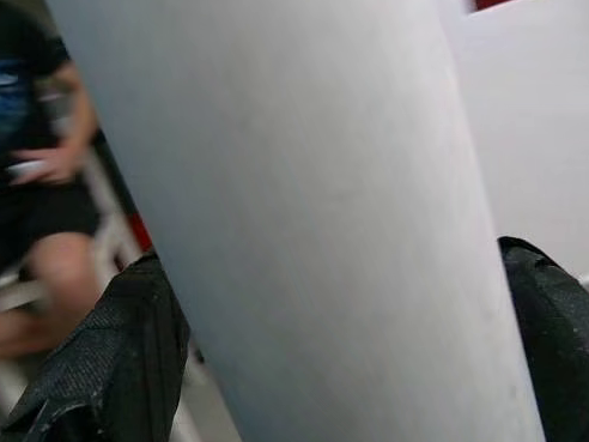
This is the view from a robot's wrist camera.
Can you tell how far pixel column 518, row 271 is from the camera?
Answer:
Seen from the camera, pixel column 518, row 271 lies at a depth of 7.7 centimetres.
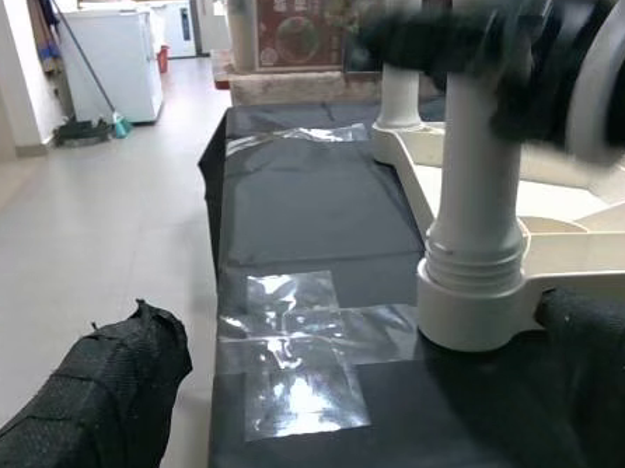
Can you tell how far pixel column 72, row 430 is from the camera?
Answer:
Seen from the camera, pixel column 72, row 430 lies at a depth of 6.4 centimetres.
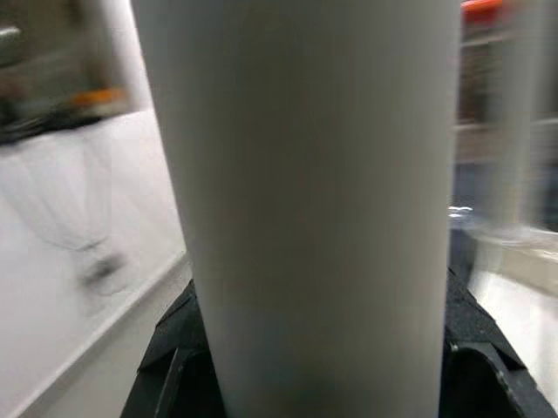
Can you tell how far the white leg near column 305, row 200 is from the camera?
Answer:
Seen from the camera, the white leg near column 305, row 200 lies at a depth of 5.2 centimetres.
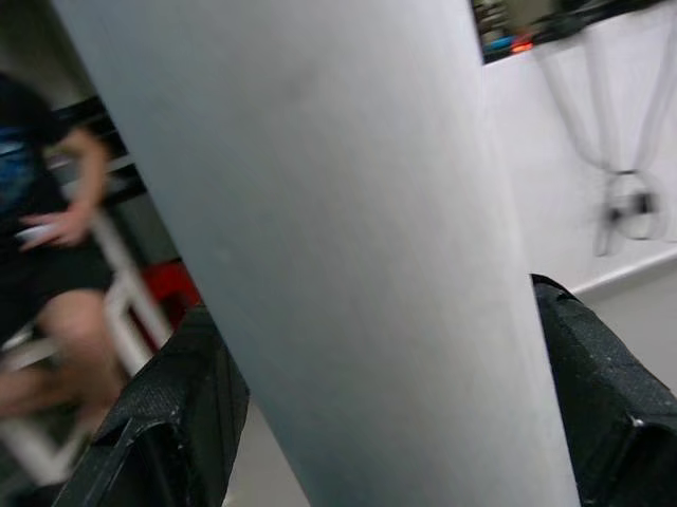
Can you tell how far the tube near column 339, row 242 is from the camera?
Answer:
Seen from the camera, the tube near column 339, row 242 lies at a depth of 4.7 centimetres.
